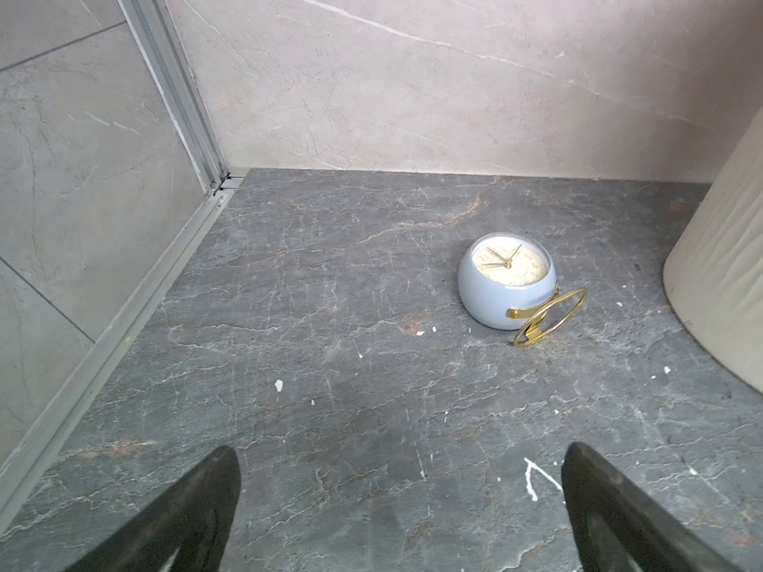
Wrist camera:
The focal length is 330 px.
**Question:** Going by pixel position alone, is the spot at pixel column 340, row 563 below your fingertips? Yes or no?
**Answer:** Yes.

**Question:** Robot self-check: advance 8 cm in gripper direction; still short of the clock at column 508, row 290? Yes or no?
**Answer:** Yes

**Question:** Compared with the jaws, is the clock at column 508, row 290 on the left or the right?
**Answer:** Hmm, right.

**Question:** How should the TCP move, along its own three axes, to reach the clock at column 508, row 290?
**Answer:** Move the gripper 9.2 cm to the right, 4.5 cm down and 18.3 cm forward.

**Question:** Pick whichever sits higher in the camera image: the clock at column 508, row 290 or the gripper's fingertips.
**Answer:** The clock at column 508, row 290 is higher in the camera image.

